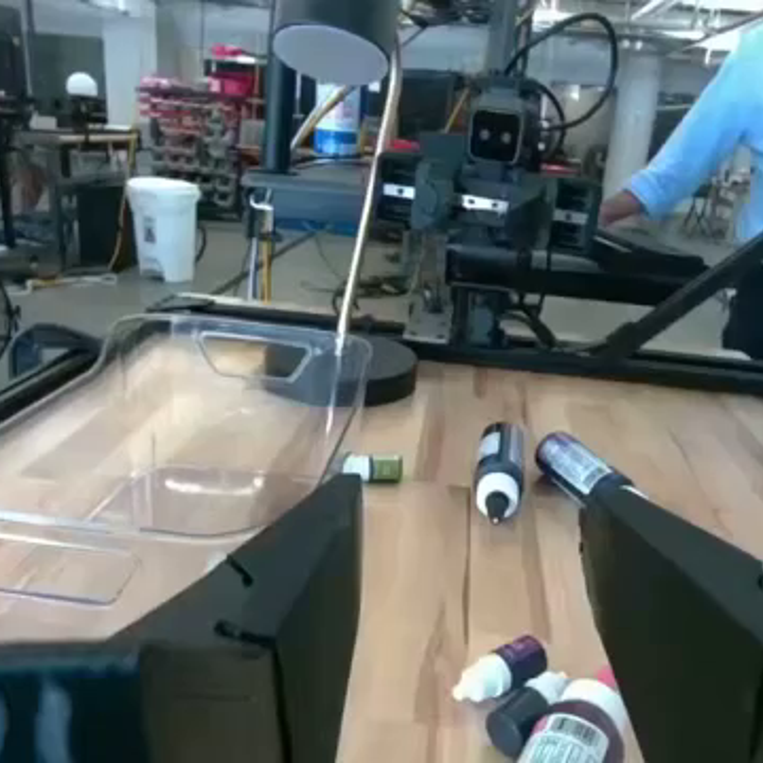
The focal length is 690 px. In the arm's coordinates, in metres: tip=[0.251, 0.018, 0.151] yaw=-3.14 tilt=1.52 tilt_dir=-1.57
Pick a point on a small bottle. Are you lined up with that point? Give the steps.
Small bottle: at (511, 664)
Where the gripper would land if it went straight down: below the image
Offset right in the image ≈ 0.047 m
Offset up in the image ≈ 0.145 m
Image right, in the arm's axes = (cos(yaw), sin(yaw)) = (cos(-3.14), sin(-3.14)) = (-1.000, -0.002)
Image up, in the arm's axes = (-sin(yaw), cos(yaw)) = (0.002, -1.000)
Move = offset right * image right + offset up * image up = 0.047 * (-1.000, -0.002) + 0.145 * (0.002, -1.000) = (-0.047, -0.145) m
Target = tip + move = (0.251, 0.018) + (-0.047, -0.145) = (0.204, -0.127) m
Length of the move = sqrt((-0.047)^2 + (-0.145)^2) = 0.152 m
Lined up (within 0.02 m)? 0.152 >= 0.02, so no
